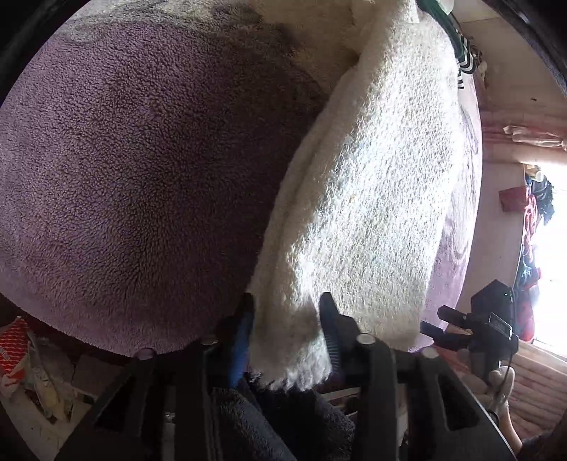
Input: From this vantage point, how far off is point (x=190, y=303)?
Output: 15.3 cm
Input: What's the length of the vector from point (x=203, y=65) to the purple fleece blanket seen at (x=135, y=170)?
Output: 9.4 cm
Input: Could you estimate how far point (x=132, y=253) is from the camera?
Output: 12.6 cm
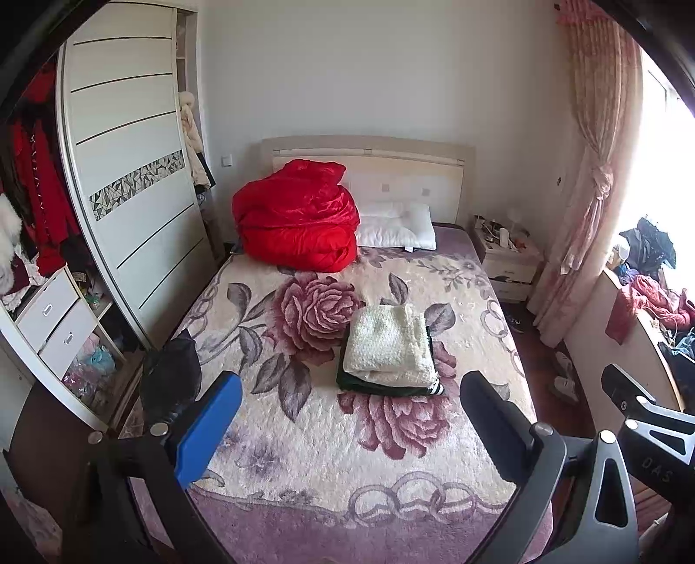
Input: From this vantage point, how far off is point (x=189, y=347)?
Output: 84.6 cm
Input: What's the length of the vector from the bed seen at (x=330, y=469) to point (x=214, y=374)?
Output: 53.5 cm
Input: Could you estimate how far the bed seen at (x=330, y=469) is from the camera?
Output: 61.7 cm
